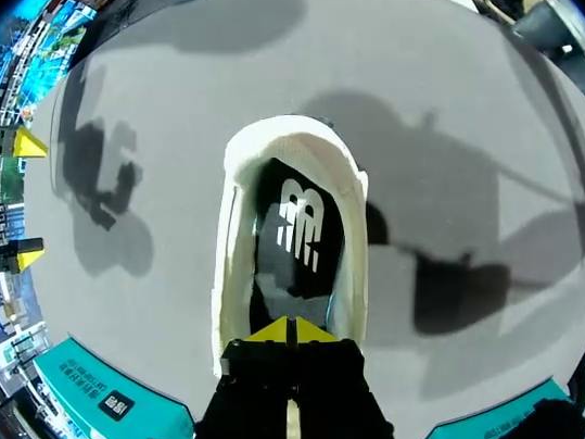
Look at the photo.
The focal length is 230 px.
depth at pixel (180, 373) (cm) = 23.3
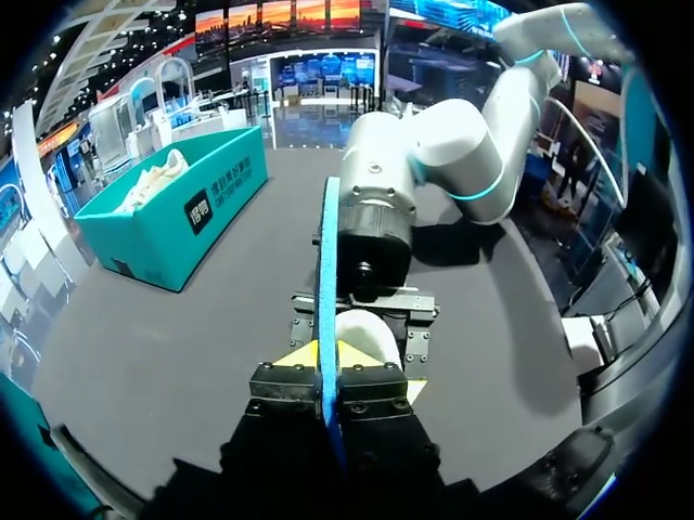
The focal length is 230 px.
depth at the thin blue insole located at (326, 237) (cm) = 12.1
